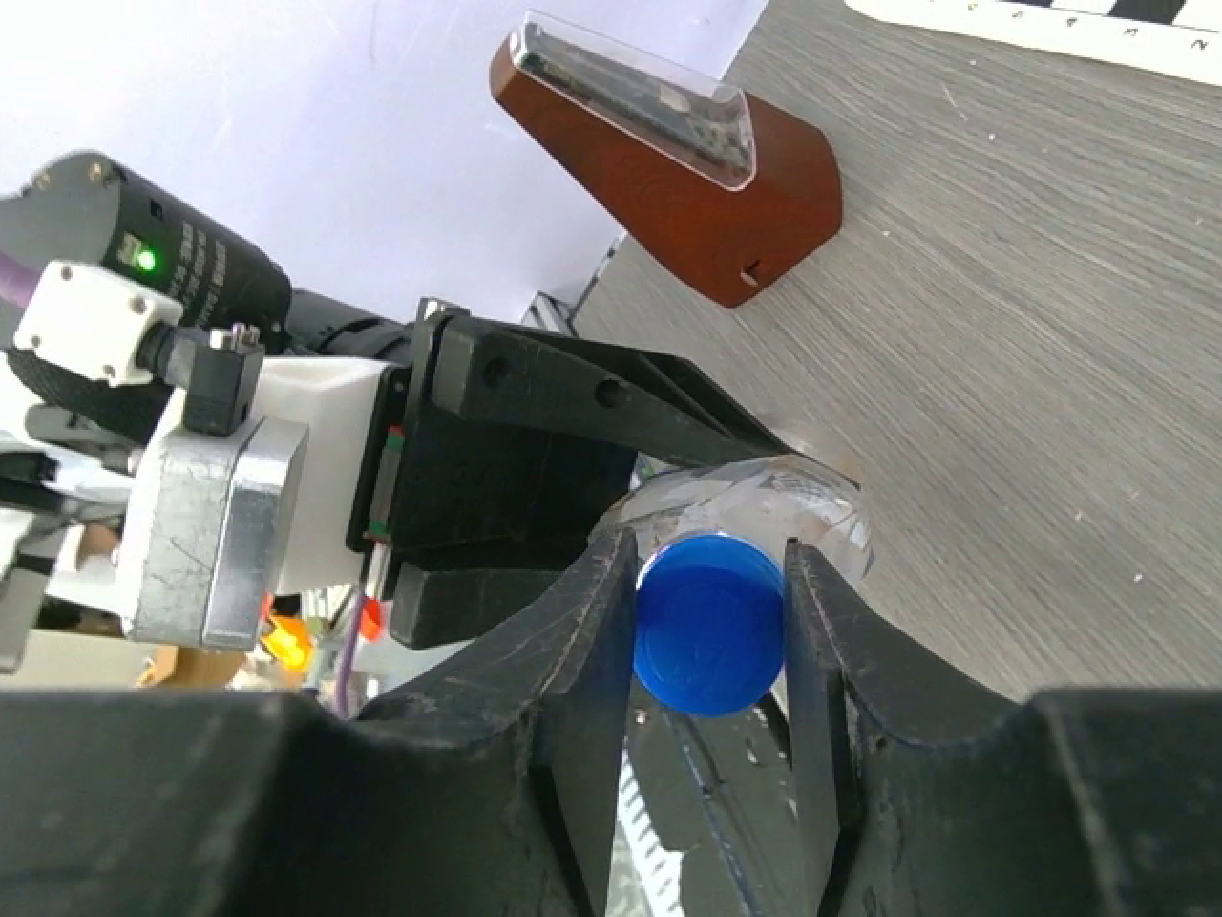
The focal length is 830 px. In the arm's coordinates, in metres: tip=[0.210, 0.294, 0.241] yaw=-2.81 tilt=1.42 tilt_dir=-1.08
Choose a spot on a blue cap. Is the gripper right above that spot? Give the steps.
Blue cap: at (711, 593)
Going straight down, the gripper lands at: (1187, 710)
Gap right in the image ≈ 0.002 m
Gap up in the image ≈ -0.008 m, ignoring height (the point only appears above the landing spot because of the viewpoint)
Image right, in the arm's axes = (cos(yaw), sin(yaw)) = (cos(-2.81), sin(-2.81)) = (-0.946, -0.326)
Image up, in the arm's axes = (-sin(yaw), cos(yaw)) = (0.326, -0.946)
Move = gap right * image right + gap up * image up = 0.002 * (-0.946, -0.326) + (-0.008) * (0.326, -0.946) = (-0.005, 0.007) m
Goal = tip + move = (0.210, 0.294) + (-0.005, 0.007) = (0.205, 0.301) m
Distance to move = sqrt((-0.005)^2 + 0.007^2) = 0.009 m
Lined up (within 0.02 m)? 0.009 < 0.02, so yes
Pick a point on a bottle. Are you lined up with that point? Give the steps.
Bottle: at (711, 654)
Going straight down, the gripper lands at: (1187, 710)
Gap right in the image ≈ -0.002 m
Gap up in the image ≈ -0.017 m, ignoring height (the point only appears above the landing spot because of the viewpoint)
Image right, in the arm's axes = (cos(yaw), sin(yaw)) = (cos(-2.81), sin(-2.81)) = (-0.946, -0.326)
Image up, in the arm's axes = (-sin(yaw), cos(yaw)) = (0.326, -0.946)
Move = gap right * image right + gap up * image up = -0.002 * (-0.946, -0.326) + (-0.017) * (0.326, -0.946) = (-0.004, 0.017) m
Goal = tip + move = (0.210, 0.294) + (-0.004, 0.017) = (0.206, 0.311) m
Distance to move = sqrt((-0.004)^2 + 0.017^2) = 0.017 m
Lined up (within 0.02 m)? 0.017 < 0.02, so yes
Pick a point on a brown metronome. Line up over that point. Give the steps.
Brown metronome: at (711, 172)
Going straight down, the gripper lands at: (1187, 710)
Gap right in the image ≈ -0.145 m
Gap up in the image ≈ 0.297 m
Image right, in the arm's axes = (cos(yaw), sin(yaw)) = (cos(-2.81), sin(-2.81)) = (-0.946, -0.326)
Image up, in the arm's axes = (-sin(yaw), cos(yaw)) = (0.326, -0.946)
Move = gap right * image right + gap up * image up = -0.145 * (-0.946, -0.326) + 0.297 * (0.326, -0.946) = (0.234, -0.234) m
Goal = tip + move = (0.210, 0.294) + (0.234, -0.234) = (0.444, 0.060) m
Distance to move = sqrt(0.234^2 + (-0.234)^2) = 0.331 m
Already lined up (within 0.02 m)? 0.331 >= 0.02, so no
